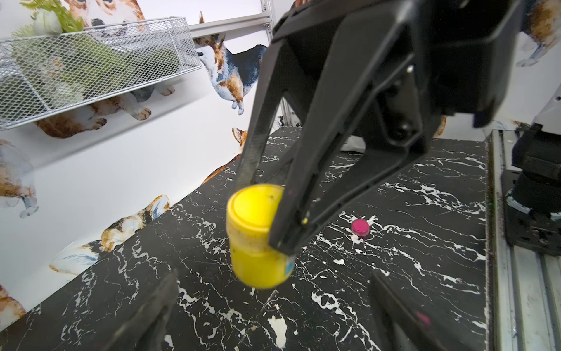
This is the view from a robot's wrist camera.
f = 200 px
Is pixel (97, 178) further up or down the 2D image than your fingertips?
Up.

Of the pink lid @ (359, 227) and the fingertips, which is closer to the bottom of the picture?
The fingertips.

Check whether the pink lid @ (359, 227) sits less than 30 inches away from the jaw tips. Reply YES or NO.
YES.

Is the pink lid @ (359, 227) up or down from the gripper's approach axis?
Down.

